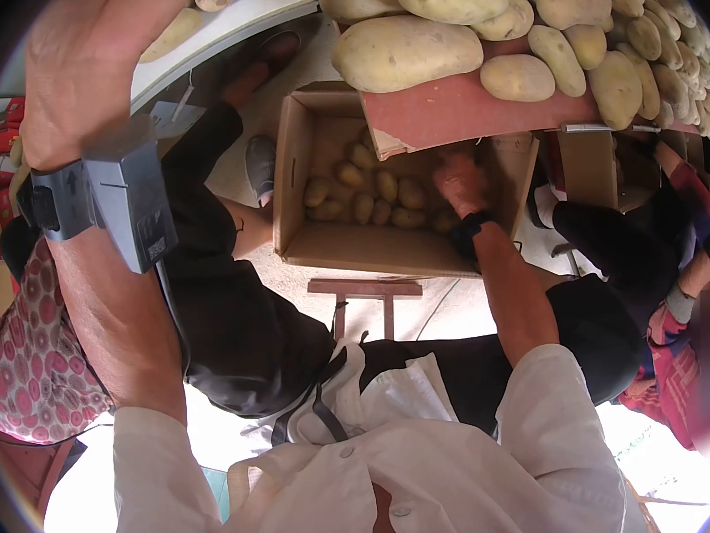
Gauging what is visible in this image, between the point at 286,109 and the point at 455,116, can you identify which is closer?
the point at 455,116

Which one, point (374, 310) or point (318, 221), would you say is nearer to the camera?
point (318, 221)

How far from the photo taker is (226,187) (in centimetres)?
62.9

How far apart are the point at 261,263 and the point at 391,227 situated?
367 millimetres

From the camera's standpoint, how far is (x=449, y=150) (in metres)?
0.45

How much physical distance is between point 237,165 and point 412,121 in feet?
1.78

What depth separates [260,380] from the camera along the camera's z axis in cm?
29.0

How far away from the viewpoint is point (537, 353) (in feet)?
0.80

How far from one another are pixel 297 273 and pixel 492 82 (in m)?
0.65

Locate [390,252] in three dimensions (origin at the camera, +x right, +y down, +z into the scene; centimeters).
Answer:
(6.7, -2.7, 51.7)

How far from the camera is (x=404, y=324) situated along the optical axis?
0.80 m

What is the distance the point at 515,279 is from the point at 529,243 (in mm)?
499

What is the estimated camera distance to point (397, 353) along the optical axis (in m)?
0.41

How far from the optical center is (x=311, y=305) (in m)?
0.77

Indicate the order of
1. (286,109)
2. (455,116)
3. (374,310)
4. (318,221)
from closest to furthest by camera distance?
(455,116)
(286,109)
(318,221)
(374,310)

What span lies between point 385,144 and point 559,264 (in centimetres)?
80.6

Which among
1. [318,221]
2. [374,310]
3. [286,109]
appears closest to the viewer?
[286,109]

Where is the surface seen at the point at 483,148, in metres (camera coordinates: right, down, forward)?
(0.283, -0.264, 0.517)

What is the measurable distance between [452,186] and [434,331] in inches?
17.66

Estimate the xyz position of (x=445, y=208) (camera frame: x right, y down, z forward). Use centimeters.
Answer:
(20.3, -13.2, 58.1)

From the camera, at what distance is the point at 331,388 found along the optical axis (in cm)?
34.8

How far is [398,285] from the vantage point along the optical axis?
2.349ft
